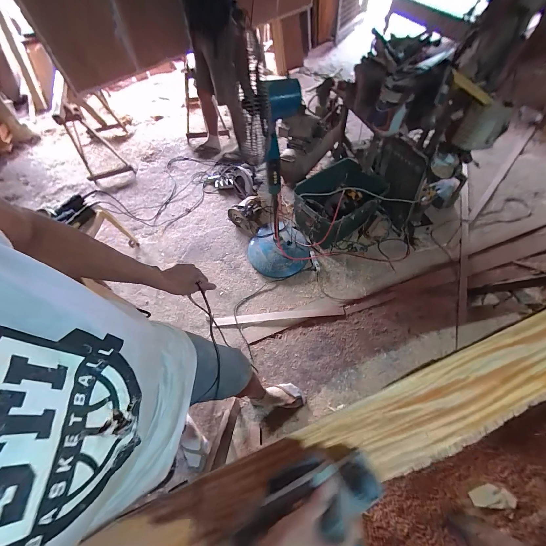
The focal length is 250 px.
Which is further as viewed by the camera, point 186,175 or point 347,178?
point 186,175

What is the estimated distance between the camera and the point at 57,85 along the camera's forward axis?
1.632 m

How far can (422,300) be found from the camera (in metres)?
1.423

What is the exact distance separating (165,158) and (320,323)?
72.98 inches

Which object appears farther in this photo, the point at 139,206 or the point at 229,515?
the point at 139,206

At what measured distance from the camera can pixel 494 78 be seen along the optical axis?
1106 mm

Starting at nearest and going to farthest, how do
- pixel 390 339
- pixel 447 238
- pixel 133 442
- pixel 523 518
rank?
pixel 133 442 < pixel 523 518 < pixel 390 339 < pixel 447 238

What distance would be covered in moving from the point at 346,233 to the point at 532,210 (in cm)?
135.4

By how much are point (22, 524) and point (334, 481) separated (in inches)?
15.47

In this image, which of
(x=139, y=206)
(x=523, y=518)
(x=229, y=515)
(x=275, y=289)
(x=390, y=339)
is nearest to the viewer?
(x=229, y=515)

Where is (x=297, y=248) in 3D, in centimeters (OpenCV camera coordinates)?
(15.0, -15.4, 156.8)

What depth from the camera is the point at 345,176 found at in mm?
1670

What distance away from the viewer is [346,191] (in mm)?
1561

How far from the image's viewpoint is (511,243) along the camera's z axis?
1590 millimetres

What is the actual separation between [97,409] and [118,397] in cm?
2.8

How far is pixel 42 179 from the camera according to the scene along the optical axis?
83.54 inches

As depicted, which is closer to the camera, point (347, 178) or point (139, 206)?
point (347, 178)

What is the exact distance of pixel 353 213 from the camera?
4.667 ft

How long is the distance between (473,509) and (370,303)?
0.875 metres

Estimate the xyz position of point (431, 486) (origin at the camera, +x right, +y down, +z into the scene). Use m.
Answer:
(0.633, 0.849, 1.002)

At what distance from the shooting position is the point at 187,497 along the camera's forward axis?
50.6cm

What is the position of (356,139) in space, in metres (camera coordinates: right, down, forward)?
(0.741, -1.180, 2.232)

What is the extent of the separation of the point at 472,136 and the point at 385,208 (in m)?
0.546
